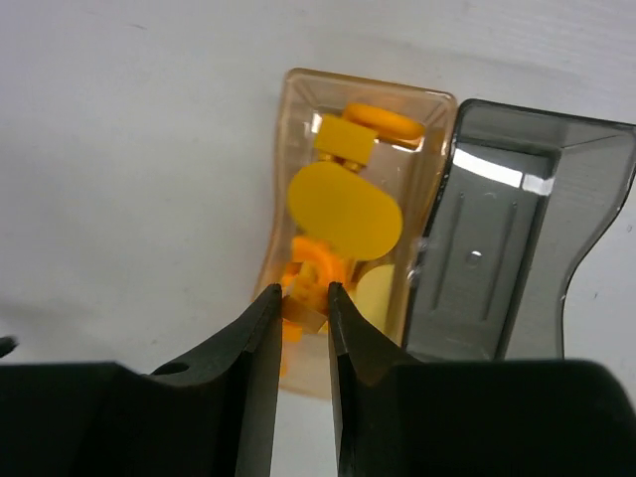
1. depth of point (454, 331)
I need it in millimetres.
254 millimetres
2. does point (544, 18) sit closer to the lens than point (449, 162) does
no
3. Pick the nearer of point (373, 306) and point (213, 354).
point (213, 354)
